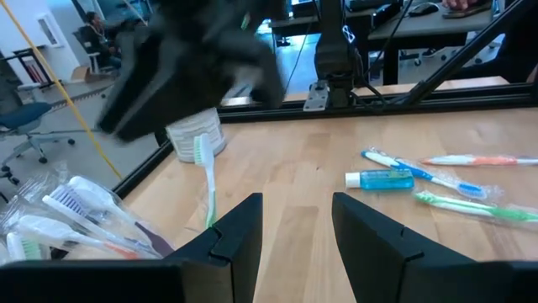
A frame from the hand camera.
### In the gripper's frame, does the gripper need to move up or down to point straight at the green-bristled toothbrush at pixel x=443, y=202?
down

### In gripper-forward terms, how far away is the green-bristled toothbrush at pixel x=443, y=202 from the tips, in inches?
7.9

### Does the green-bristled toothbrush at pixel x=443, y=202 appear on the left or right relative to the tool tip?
right

